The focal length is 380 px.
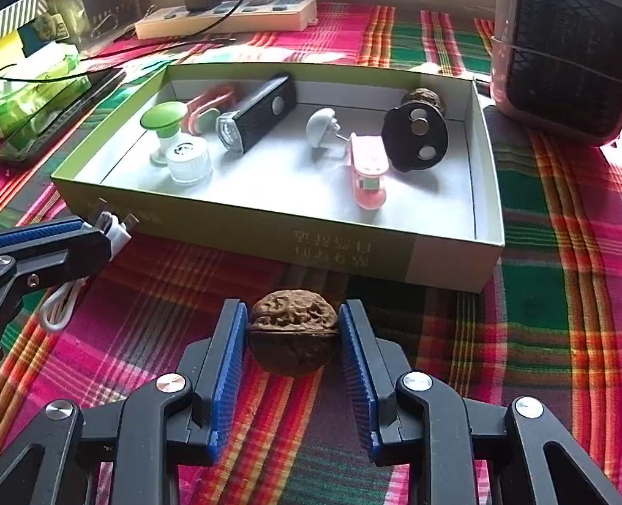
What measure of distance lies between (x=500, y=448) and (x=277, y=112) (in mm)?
237

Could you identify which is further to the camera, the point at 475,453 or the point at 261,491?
the point at 261,491

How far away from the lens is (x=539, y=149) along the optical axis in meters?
0.228

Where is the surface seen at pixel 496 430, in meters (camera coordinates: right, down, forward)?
(0.041, 0.040, 0.070)

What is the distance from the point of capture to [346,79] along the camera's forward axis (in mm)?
246

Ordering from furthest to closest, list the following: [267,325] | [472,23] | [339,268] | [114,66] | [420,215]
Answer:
[472,23]
[114,66]
[420,215]
[339,268]
[267,325]

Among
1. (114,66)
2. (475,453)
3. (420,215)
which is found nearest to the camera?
(475,453)

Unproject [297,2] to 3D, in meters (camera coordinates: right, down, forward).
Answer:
(-0.013, -0.312, 0.399)

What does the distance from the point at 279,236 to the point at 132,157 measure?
0.495 ft

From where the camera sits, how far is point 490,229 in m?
0.160

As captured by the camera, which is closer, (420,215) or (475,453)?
(475,453)

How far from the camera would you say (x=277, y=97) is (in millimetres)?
242

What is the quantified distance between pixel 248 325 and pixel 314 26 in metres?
0.411

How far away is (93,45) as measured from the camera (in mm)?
469

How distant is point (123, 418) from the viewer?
67mm

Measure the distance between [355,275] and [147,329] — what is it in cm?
10.2

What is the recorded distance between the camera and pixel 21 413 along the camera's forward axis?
13.2cm

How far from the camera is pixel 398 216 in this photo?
7.76 inches

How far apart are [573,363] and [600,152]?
0.622 feet

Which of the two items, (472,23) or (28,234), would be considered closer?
(28,234)

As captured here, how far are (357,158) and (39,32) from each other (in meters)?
0.658

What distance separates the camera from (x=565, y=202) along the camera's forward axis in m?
0.196

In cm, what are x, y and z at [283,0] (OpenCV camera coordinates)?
(-3.2, -32.4, 40.8)
